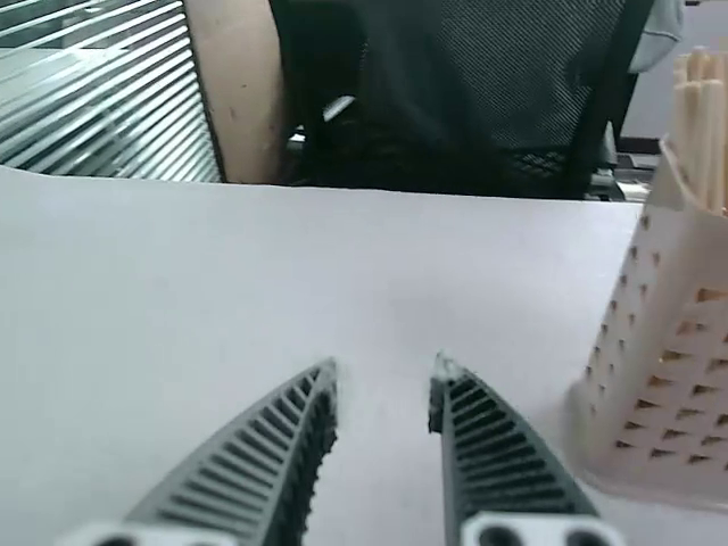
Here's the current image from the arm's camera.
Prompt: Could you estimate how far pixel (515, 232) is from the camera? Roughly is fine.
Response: I'd say 15 in.

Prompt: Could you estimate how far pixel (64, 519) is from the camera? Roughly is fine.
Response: I'd say 9 in.

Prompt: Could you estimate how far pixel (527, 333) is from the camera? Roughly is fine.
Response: I'd say 12 in.

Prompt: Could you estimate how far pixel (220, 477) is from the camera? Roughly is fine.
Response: I'd say 3 in.

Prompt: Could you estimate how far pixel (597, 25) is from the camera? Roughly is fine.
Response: I'd say 21 in.

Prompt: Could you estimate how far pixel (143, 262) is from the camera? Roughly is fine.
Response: I'd say 15 in.

